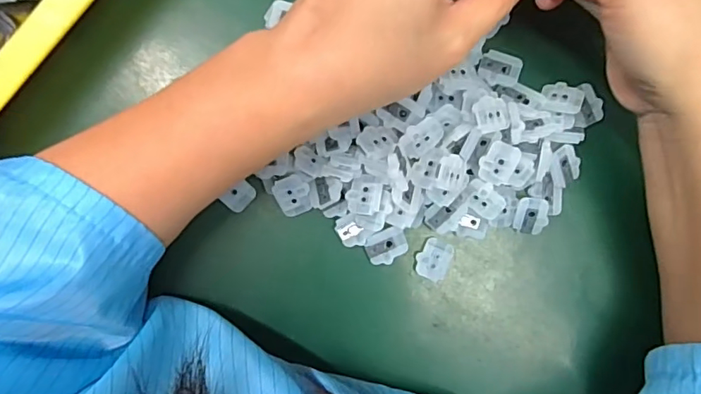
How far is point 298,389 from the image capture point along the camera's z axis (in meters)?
0.206

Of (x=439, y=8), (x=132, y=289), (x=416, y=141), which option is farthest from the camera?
(x=416, y=141)

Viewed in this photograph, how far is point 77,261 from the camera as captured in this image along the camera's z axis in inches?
7.79

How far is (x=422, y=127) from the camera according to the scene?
25.0cm

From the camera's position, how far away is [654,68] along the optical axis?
19.0 centimetres

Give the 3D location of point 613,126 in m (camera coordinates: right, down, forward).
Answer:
(0.142, -0.038, 0.270)

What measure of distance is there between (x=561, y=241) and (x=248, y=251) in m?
0.168

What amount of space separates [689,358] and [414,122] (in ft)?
0.551

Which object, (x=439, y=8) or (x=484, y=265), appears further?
(x=484, y=265)

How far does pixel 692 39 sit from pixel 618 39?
2.5cm

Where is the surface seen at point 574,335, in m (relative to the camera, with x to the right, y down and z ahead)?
(0.125, 0.077, 0.279)

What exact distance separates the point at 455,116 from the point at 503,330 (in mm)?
121

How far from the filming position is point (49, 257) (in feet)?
0.650

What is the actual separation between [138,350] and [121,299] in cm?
2.6

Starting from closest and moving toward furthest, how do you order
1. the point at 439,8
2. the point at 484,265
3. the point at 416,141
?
the point at 439,8, the point at 416,141, the point at 484,265

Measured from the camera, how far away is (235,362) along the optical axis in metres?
0.216

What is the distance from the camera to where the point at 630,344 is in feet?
0.893

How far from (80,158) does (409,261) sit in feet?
0.520

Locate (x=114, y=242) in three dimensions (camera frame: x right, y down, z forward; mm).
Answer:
(-91, 17, 205)

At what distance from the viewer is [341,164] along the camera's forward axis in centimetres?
25.6

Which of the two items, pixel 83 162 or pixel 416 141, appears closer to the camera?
pixel 83 162

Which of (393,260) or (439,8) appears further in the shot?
(393,260)

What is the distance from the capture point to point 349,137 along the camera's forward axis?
253 mm
